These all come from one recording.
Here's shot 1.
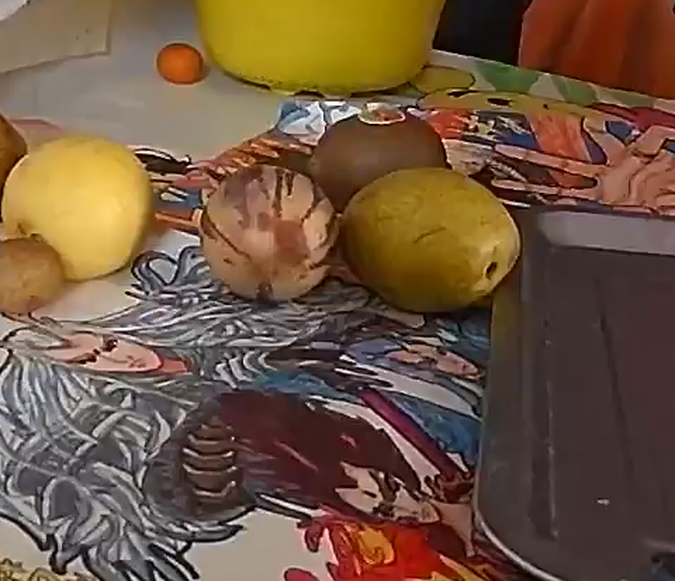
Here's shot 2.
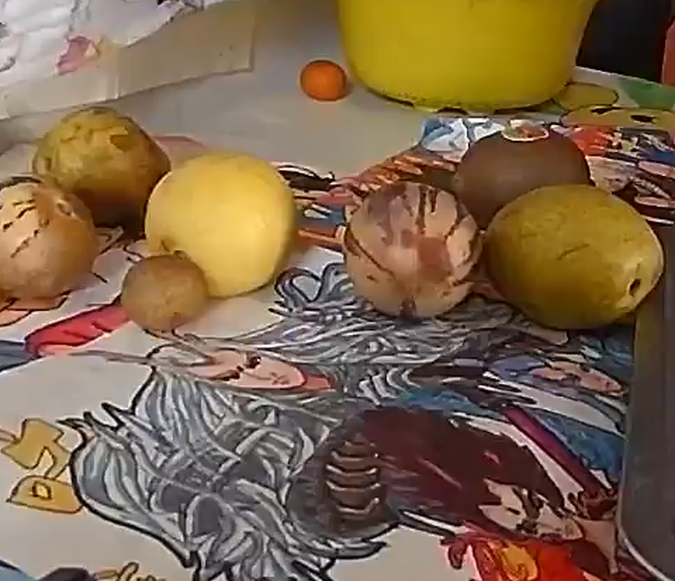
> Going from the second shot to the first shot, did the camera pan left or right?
right
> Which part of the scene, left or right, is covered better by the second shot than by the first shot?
left
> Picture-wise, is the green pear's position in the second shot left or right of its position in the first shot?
right
